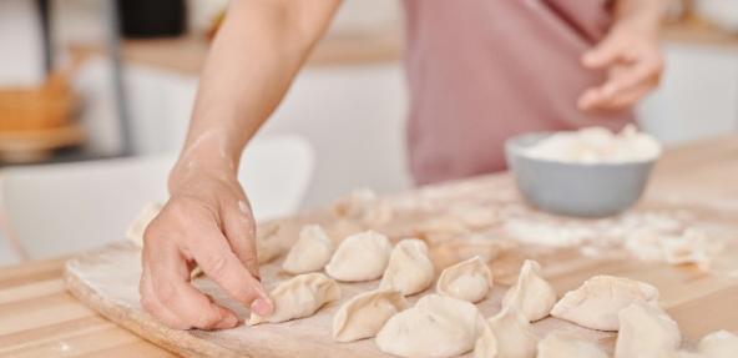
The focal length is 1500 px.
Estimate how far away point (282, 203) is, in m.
1.861
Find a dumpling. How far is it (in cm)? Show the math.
Location: (602, 301)
Endpoints: (551, 314), (656, 288)
Size in pixels = sqrt((656 - 551)^2 + (314 - 288)^2) = 108 px
Actual size ≈ 8.6 cm
Depth = focal length * actual size / size in pixels = 1500 * 8.6 / 108 = 119.4 cm
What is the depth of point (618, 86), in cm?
168.7
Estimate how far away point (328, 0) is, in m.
1.502
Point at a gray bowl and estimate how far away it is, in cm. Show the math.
Location: (575, 181)
Endpoints: (510, 169), (641, 193)
Size in pixels = sqrt((641 - 510)^2 + (193 - 169)^2) = 133 px
Actual size ≈ 13.1 cm
Depth = focal length * actual size / size in pixels = 1500 * 13.1 / 133 = 147.7 cm
